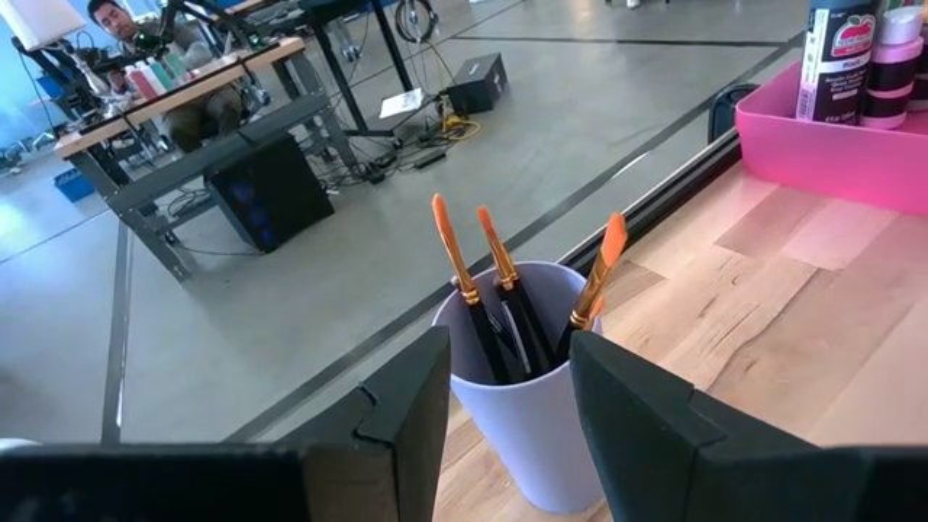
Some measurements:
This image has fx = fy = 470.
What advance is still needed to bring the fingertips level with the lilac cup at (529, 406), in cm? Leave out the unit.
6.4

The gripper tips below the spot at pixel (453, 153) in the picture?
yes

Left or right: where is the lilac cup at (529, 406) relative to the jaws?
right

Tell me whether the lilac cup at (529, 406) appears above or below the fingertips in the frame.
below

